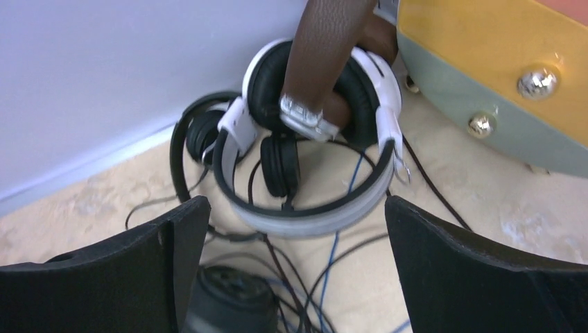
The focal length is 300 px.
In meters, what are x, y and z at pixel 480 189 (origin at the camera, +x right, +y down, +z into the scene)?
(0.191, 0.019, 0.315)

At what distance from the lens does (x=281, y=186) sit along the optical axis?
29.2 cm

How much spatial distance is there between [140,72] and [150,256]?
10.78 inches

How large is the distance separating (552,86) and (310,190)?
22.9 cm

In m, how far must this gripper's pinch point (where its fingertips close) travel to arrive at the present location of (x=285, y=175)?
0.141

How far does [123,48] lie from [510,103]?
334 mm

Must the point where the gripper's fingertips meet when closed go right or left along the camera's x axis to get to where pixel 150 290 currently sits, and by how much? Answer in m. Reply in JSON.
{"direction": "left", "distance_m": 0.044}

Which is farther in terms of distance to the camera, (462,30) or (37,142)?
(37,142)

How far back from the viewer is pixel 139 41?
0.272 meters

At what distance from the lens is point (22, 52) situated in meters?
0.243

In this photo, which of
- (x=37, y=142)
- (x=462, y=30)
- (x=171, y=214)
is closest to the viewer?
(x=171, y=214)

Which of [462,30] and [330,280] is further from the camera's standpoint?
[330,280]

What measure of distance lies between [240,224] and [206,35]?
20.3cm

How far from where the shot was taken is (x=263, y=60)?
0.283 m

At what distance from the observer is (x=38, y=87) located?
0.912 ft

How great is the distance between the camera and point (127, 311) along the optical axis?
8.0cm

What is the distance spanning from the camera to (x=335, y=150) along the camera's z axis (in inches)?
13.82

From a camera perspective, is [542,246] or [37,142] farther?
[37,142]

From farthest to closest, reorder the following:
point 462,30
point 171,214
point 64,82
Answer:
point 64,82 → point 462,30 → point 171,214

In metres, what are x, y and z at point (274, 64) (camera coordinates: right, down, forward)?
(-0.023, -0.099, 0.279)

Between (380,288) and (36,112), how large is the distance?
15.58 inches

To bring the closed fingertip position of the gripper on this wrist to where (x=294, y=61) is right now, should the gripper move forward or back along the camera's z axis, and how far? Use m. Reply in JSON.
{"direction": "forward", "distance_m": 0.037}

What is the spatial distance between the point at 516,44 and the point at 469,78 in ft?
0.173

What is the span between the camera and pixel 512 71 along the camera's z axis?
0.208 m

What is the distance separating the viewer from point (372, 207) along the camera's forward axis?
0.722 ft

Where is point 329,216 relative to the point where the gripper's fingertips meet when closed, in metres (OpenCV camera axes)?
(0.022, 0.015, 0.056)

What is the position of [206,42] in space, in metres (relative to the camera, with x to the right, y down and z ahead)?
(-0.093, -0.129, 0.300)
